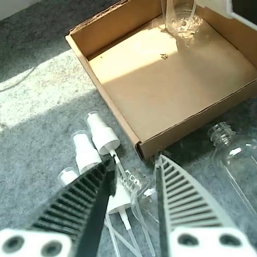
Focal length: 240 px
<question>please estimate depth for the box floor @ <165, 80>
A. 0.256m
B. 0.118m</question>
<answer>A</answer>
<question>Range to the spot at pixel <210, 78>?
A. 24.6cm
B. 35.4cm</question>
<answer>A</answer>
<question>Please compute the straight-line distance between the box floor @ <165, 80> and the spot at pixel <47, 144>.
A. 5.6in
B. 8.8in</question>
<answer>A</answer>
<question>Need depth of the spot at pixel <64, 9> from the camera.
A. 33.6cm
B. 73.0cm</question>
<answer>A</answer>
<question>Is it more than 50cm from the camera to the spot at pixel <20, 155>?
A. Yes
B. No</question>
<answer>B</answer>
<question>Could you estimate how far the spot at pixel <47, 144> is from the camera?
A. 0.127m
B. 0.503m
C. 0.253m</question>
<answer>C</answer>
